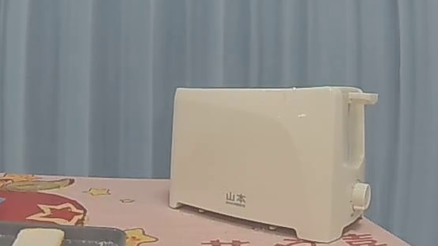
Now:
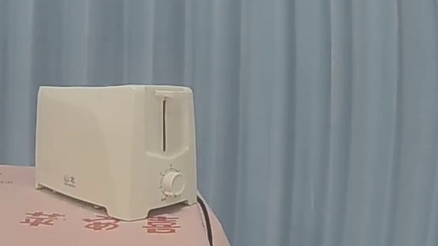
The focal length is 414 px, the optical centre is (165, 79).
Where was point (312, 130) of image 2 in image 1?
[381, 132]
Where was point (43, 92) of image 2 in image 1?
[184, 96]
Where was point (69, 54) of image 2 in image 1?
[128, 53]
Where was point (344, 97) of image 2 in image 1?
[412, 98]
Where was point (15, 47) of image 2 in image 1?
[71, 47]
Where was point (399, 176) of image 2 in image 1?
out of view
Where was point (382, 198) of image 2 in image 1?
out of view
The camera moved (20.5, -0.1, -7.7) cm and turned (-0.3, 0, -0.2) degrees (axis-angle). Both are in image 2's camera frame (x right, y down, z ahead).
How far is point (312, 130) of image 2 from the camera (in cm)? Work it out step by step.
Same point in image 1: (381, 132)
Lens distortion: too large to triangulate
Estimated depth: about 128.2 cm
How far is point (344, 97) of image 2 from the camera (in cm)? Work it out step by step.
Same point in image 1: (412, 98)
Lens distortion: too large to triangulate
Estimated depth: about 127.2 cm
